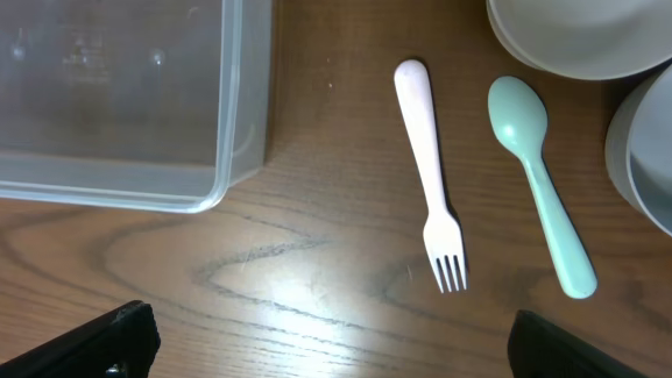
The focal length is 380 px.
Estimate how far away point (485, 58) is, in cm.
24.7
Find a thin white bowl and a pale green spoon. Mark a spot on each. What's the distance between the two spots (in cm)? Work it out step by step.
Thin white bowl: at (588, 35), depth ≈ 23.6 cm
Pale green spoon: at (518, 113), depth ≈ 24.1 cm
Gap across the image ≈ 6.4 cm
Depth gap = 24.1 − 23.6 = 0.5 cm
Distance = √(gap across the image² + depth gap²) = √(6.4² + 0.5²) = 6.4 cm
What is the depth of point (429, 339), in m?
0.283
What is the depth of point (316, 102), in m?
0.268
